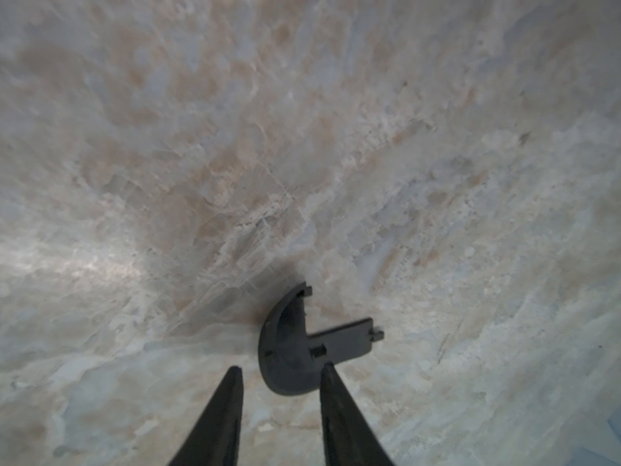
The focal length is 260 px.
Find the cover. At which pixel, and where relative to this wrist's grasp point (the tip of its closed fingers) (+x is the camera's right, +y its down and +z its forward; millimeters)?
[288, 342], offset (-1, -7, 15)

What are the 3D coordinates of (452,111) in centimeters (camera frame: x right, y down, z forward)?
(5.3, -4.3, 10.5)

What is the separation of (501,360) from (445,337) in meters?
0.063

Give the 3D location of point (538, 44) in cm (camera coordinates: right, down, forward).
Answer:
(8.5, -6.6, 10.8)

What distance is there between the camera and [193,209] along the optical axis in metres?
0.083

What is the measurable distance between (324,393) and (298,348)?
2.5 centimetres

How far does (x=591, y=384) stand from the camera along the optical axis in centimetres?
25.4

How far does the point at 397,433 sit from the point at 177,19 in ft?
0.754

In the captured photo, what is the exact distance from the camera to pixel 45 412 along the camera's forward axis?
0.089 meters

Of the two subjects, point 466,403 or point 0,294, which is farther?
point 466,403

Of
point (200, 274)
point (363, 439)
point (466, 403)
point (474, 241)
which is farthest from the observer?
point (466, 403)

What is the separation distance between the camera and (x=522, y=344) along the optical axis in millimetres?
190

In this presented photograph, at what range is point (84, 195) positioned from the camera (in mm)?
70

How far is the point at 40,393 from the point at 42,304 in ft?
0.122

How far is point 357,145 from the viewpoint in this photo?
0.096m

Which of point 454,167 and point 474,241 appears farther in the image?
point 474,241

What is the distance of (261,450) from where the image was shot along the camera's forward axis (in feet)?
0.459

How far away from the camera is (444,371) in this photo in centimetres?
17.0
